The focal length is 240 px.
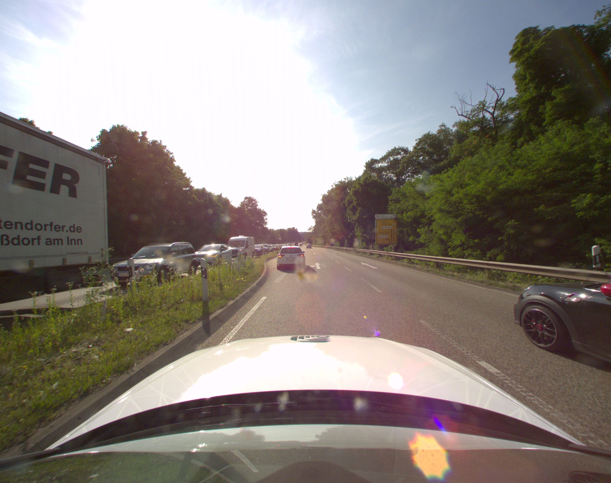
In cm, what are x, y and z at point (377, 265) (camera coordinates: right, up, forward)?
(489, -163, 1618)

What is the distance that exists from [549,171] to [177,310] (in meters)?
19.4

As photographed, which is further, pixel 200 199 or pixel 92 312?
pixel 200 199

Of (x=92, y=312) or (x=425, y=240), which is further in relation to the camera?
(x=425, y=240)

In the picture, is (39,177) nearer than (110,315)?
No

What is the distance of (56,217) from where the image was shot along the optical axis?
541cm

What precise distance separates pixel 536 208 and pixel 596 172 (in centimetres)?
439

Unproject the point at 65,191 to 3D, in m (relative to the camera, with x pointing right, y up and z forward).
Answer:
(-5.60, 1.16, 5.66)

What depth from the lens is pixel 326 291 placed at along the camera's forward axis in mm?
7665

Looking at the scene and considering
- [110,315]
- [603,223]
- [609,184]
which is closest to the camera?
[110,315]

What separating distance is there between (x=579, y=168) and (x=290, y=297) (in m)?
15.6

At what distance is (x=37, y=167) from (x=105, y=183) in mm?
1817

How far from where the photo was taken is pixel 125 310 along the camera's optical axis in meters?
4.39

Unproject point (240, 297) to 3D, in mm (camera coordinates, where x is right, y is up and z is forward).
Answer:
(-1749, -1496, 6490)

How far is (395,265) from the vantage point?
16.0 metres

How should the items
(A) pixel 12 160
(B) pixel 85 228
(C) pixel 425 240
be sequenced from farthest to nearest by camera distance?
(C) pixel 425 240, (B) pixel 85 228, (A) pixel 12 160

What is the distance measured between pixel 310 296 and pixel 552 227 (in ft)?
40.3

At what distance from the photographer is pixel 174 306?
5235mm

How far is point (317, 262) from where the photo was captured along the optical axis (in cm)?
2003

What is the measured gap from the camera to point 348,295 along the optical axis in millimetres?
7101

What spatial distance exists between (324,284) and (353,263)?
10.1 meters

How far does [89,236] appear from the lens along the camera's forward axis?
6.22 m

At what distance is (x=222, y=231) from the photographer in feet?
164
